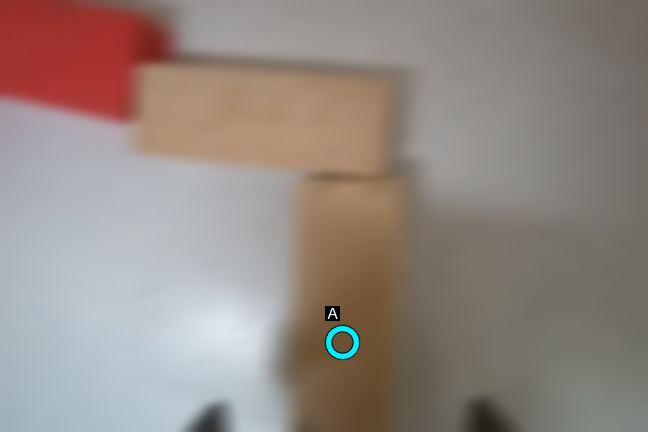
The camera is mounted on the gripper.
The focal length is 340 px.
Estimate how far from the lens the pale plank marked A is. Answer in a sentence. The depth is 93 millimetres.
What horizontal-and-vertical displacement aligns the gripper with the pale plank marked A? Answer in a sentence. Shift it 0 millimetres right and 20 millimetres up.
